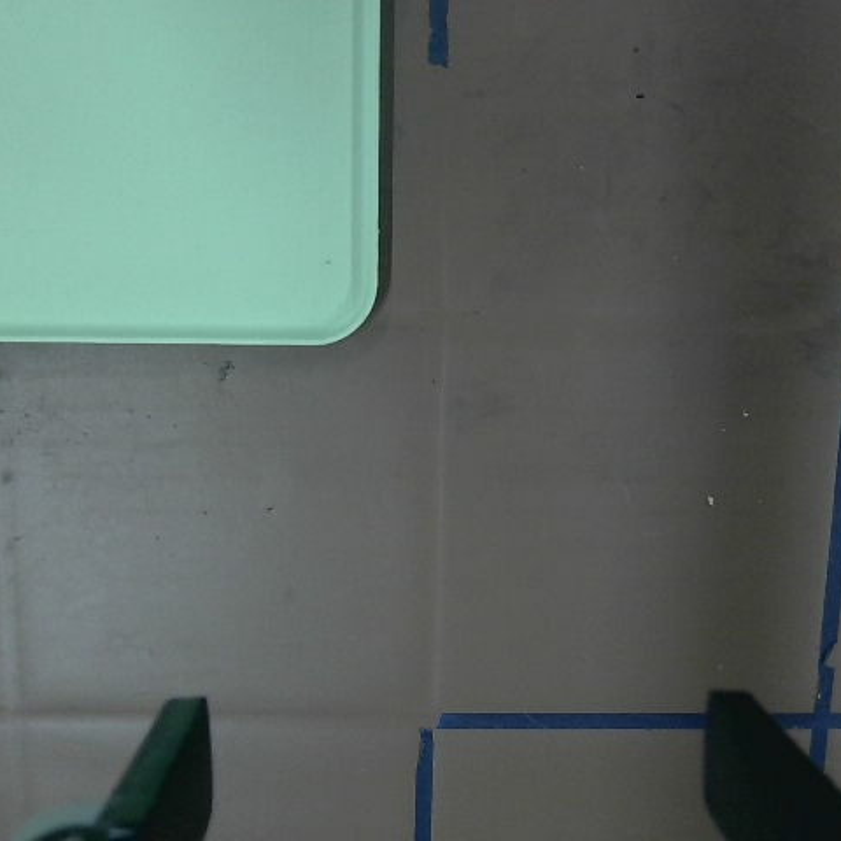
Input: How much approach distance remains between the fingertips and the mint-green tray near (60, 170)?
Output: 11.3 in
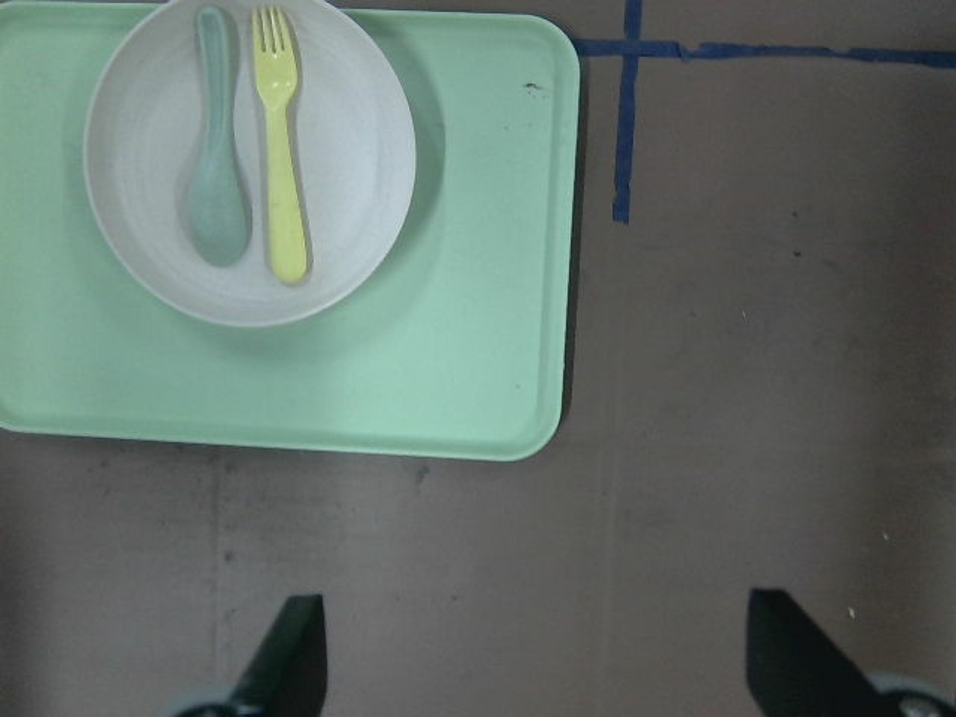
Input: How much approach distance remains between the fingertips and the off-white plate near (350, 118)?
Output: 11.0 in
